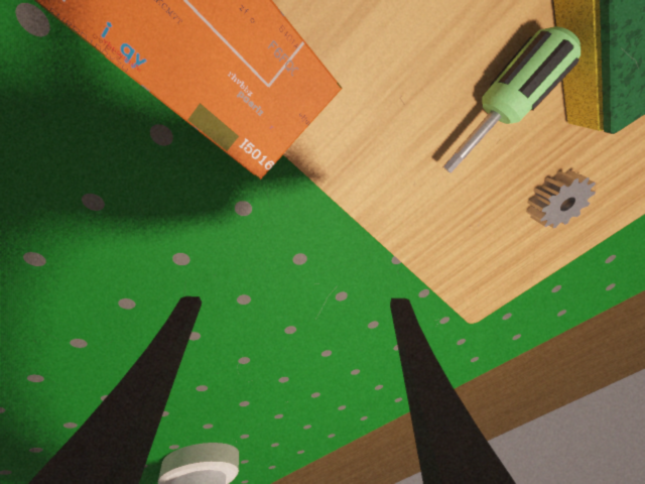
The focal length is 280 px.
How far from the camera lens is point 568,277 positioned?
0.282 metres

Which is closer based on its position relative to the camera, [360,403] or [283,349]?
[283,349]

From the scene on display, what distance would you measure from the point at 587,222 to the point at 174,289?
13.16 inches

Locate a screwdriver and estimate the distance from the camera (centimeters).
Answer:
(523, 83), 13.6 centimeters

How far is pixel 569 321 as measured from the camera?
13.20 inches

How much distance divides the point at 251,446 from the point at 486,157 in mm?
416

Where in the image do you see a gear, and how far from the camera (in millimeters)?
(556, 194), 194 millimeters

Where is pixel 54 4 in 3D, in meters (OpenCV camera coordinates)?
(-0.082, -0.073, 0.085)

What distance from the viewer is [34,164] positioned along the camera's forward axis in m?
0.136

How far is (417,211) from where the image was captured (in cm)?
19.5

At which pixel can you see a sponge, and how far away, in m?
(605, 63), 0.133 m

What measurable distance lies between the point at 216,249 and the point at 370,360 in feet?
0.678

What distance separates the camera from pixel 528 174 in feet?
0.641

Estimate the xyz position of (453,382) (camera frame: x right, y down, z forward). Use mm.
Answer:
(173, 187, 369)

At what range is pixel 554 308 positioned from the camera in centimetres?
31.1

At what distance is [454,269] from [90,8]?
0.844ft

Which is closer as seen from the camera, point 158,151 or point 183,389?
point 158,151

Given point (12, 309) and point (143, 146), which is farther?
point (12, 309)

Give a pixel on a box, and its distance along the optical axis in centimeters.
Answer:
(213,67), 10.1 centimeters

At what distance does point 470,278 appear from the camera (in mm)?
249

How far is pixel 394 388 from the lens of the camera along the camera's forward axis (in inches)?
13.63
